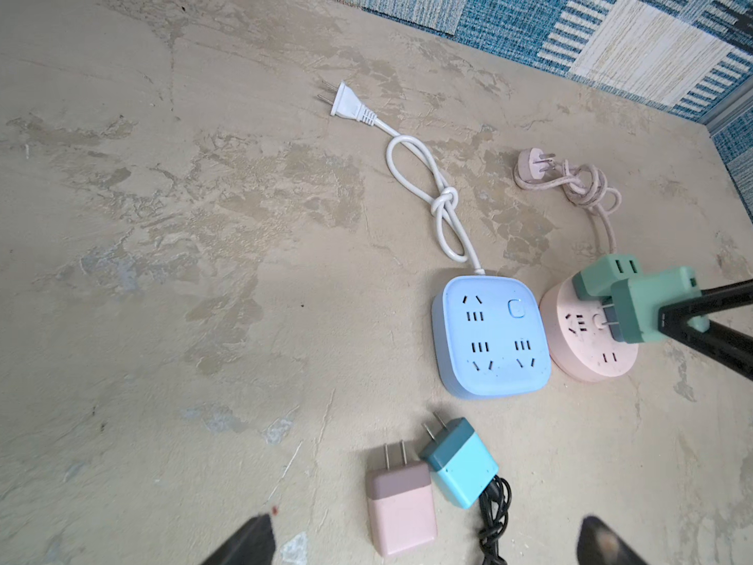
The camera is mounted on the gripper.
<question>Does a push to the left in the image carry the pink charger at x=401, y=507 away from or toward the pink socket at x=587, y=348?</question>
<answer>away from</answer>
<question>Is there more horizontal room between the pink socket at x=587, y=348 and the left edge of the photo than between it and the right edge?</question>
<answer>yes</answer>
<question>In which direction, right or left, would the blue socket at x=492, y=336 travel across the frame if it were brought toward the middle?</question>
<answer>left</answer>
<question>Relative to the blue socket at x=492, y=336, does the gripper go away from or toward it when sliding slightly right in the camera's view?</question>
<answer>toward</answer>
